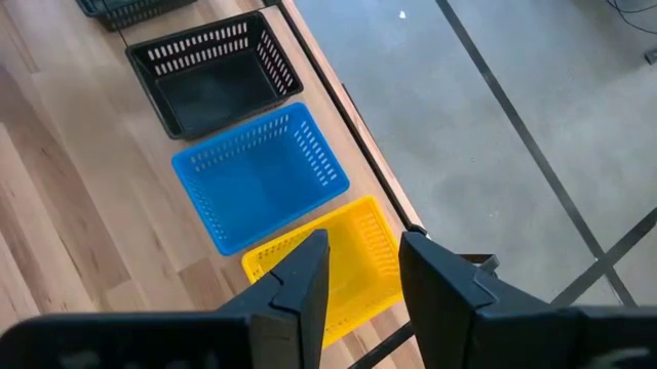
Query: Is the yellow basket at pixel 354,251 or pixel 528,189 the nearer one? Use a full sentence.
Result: Of the yellow basket at pixel 354,251 and pixel 528,189, the camera is closer to the yellow basket at pixel 354,251.
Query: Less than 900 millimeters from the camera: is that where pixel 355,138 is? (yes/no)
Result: yes
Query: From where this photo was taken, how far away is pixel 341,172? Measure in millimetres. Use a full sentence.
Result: Looking through the camera, pixel 341,172 is about 391 millimeters away.
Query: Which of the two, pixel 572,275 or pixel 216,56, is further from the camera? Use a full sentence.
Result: Of pixel 572,275 and pixel 216,56, the one farther from the camera is pixel 572,275.
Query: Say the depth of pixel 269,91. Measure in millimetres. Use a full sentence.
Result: Pixel 269,91 has a depth from the camera of 464 millimeters.
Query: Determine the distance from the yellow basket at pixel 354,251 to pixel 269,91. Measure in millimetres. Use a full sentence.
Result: The distance separating the yellow basket at pixel 354,251 and pixel 269,91 is roughly 249 millimeters.
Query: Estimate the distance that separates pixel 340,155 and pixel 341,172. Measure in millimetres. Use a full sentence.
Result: Between pixel 340,155 and pixel 341,172, the distance is 83 millimeters.
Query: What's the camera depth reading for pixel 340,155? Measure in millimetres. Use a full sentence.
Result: The range from the camera to pixel 340,155 is 469 millimeters.
